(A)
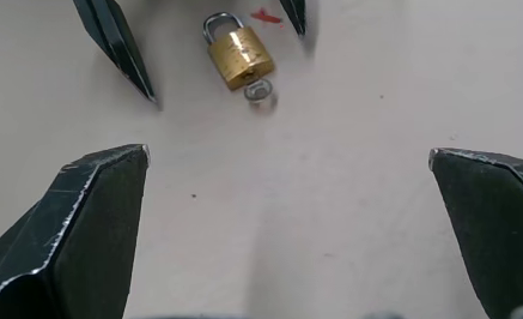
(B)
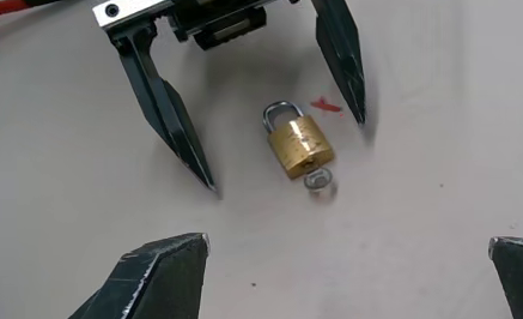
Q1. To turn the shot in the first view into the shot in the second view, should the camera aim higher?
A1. Yes

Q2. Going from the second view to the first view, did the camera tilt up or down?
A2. Down

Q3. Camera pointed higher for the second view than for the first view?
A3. Yes

